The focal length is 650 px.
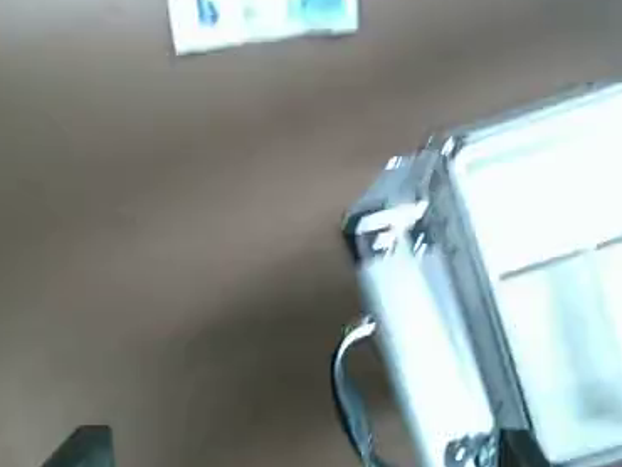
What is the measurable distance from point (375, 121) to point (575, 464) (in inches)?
11.62

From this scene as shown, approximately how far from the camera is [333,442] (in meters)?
0.576

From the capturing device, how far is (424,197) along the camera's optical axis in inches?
10.96

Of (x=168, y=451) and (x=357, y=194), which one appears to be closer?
(x=357, y=194)

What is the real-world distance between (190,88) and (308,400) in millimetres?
282

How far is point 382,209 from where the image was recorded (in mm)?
276

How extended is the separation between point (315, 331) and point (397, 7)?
27.4 centimetres

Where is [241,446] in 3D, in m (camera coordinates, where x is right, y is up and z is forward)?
(-0.061, -0.187, 0.580)

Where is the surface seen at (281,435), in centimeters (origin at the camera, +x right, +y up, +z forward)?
(-2.5, -17.8, 57.7)

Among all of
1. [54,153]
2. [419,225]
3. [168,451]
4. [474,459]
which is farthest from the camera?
[168,451]

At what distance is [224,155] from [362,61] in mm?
134

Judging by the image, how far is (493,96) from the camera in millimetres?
515

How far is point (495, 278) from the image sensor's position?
0.443m

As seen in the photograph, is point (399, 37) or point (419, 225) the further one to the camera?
point (399, 37)

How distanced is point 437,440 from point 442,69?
317 millimetres

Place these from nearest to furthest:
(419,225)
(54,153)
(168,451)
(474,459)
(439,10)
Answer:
(419,225)
(474,459)
(439,10)
(54,153)
(168,451)

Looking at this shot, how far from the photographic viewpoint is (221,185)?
539 mm

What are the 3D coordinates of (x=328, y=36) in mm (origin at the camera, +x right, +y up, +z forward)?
(14, 156, 513)

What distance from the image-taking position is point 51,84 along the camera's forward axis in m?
0.530

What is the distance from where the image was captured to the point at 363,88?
519 millimetres

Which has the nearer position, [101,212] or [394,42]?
[394,42]

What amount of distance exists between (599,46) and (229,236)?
1.101ft

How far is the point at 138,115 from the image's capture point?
0.531 metres
